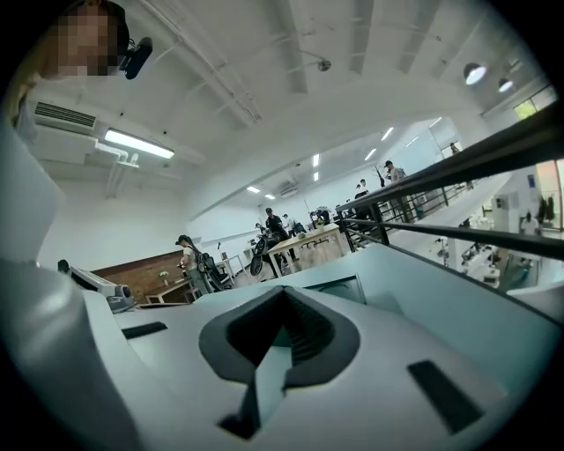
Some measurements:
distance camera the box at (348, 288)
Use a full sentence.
From where the picture was taken, the box at (348, 288) is about 0.9 feet away.

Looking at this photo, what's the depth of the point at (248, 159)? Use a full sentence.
The point at (248, 159) is at a depth of 8.6 feet.

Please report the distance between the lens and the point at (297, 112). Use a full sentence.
Along the camera's viewing axis, the point at (297, 112) is 7.5 feet out.

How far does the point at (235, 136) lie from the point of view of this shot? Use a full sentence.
The point at (235, 136) is at a depth of 8.8 feet.

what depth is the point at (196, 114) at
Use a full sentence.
The camera sees the point at (196, 114) at a depth of 5.8 feet.

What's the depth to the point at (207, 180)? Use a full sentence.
In camera coordinates, the point at (207, 180) has a depth of 9.8 feet.

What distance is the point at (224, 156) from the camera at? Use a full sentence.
From where the picture was taken, the point at (224, 156) is about 9.2 feet away.

